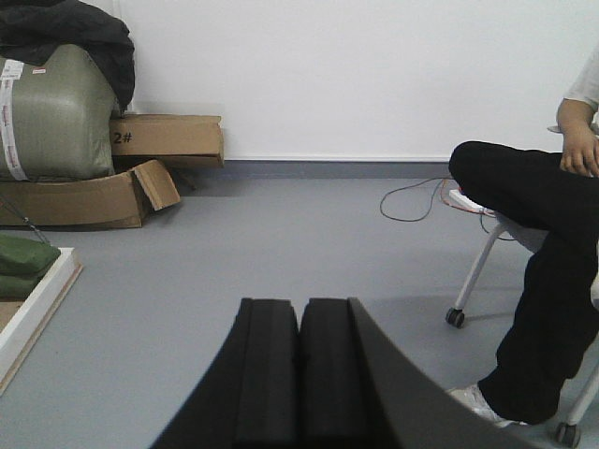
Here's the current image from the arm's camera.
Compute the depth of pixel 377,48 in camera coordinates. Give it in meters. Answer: Around 2.18 meters.
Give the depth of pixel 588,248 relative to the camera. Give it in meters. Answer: It's about 0.85 meters away.
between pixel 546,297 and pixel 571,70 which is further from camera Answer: Pixel 571,70 is the more distant one.
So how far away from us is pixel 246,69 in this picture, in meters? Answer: It's 2.22 meters away.
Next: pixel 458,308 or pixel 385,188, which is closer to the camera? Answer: Pixel 458,308.
